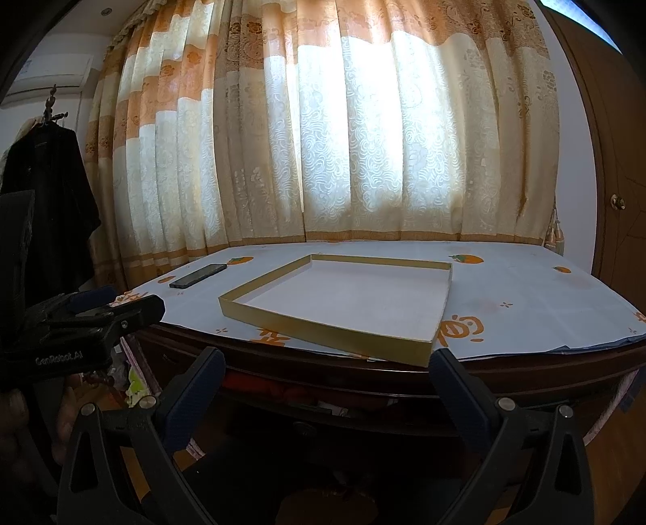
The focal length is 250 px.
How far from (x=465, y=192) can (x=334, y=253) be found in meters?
0.43

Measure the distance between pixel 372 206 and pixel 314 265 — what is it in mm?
313

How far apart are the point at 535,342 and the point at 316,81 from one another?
83.0 centimetres

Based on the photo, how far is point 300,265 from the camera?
20.55 inches

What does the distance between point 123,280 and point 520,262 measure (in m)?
1.87

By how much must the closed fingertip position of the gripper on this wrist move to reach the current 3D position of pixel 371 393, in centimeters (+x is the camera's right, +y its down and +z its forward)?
(4.8, 8.8, 11.5)

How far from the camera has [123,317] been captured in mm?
105

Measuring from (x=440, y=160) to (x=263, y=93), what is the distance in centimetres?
62.8

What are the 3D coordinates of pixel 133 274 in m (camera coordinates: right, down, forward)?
(-1.130, -0.021, 1.137)

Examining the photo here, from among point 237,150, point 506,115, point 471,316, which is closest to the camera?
point 471,316

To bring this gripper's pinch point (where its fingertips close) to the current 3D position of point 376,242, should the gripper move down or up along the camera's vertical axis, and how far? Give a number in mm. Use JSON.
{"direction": "up", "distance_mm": 144}

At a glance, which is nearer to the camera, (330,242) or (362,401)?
(362,401)

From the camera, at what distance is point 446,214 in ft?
2.17

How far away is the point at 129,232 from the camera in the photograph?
1.05 m

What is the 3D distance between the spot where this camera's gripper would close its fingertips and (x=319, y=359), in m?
0.13

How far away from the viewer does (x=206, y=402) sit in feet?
0.28

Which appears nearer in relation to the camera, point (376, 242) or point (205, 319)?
point (205, 319)

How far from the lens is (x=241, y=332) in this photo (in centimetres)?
30.1

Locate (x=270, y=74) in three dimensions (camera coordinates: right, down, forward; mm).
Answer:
(-187, -686, 615)

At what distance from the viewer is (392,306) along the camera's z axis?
33.3cm

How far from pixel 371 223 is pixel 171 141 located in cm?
89.3

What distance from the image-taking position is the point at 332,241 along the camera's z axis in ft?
2.67

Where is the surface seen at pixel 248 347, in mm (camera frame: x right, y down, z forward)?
(-93, 83, 277)

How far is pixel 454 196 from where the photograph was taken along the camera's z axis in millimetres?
640

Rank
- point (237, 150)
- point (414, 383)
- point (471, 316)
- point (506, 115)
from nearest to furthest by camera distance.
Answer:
point (414, 383) < point (471, 316) < point (506, 115) < point (237, 150)

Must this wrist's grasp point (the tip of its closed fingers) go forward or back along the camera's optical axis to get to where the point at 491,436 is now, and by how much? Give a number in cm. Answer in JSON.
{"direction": "back", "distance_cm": 7.7}
